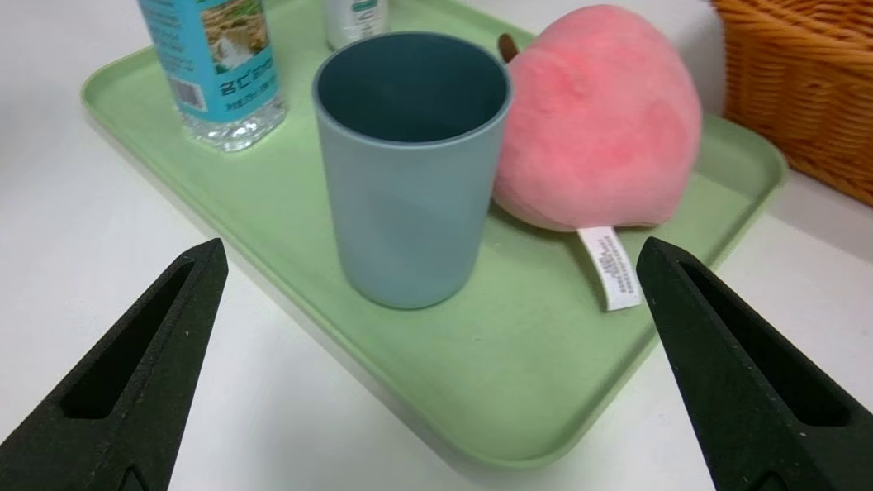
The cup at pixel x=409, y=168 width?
approximately 6.4 centimeters
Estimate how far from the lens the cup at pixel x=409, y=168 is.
approximately 17.6 centimeters
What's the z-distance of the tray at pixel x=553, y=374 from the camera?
approximately 23.7 centimeters
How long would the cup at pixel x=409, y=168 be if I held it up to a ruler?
approximately 11.7 centimeters
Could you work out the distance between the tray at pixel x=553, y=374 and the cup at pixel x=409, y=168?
approximately 12.0 centimeters
